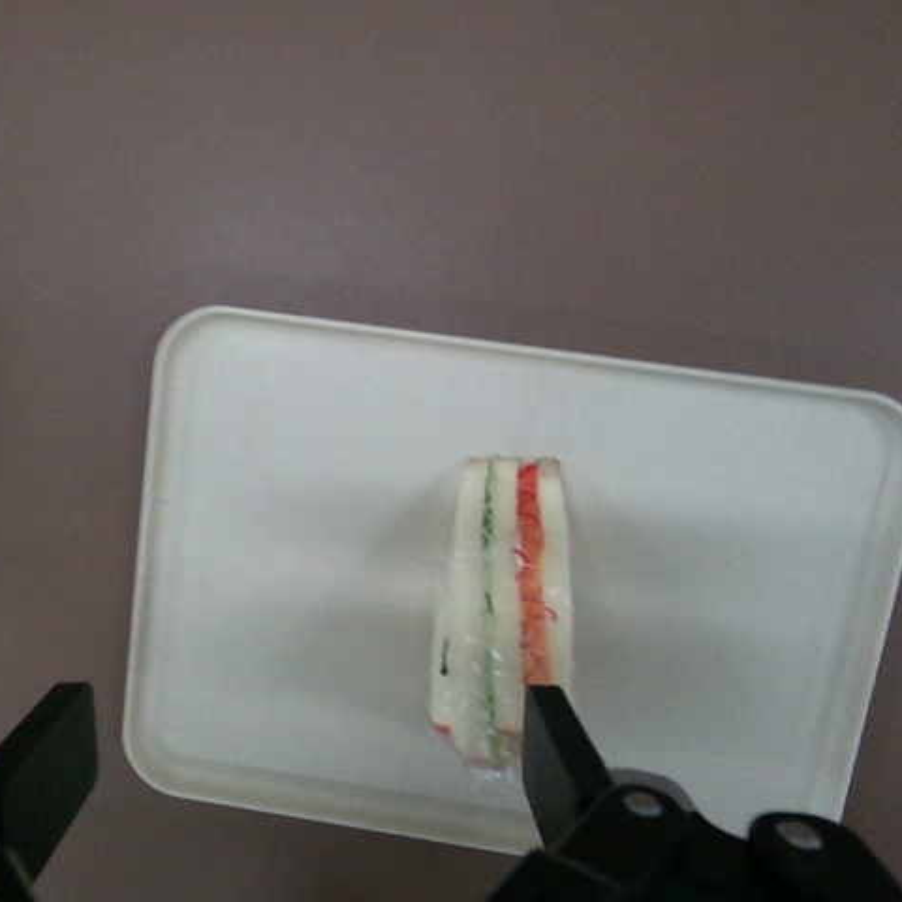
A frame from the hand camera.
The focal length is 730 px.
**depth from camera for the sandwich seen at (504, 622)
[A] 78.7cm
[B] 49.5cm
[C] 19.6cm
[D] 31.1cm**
[D] 31.1cm

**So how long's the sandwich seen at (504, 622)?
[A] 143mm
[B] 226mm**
[A] 143mm

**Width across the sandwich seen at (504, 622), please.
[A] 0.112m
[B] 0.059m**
[B] 0.059m

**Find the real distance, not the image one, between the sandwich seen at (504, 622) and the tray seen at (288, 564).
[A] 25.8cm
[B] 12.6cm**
[B] 12.6cm

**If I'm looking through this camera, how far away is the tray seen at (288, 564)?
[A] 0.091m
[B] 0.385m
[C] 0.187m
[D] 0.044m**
[B] 0.385m

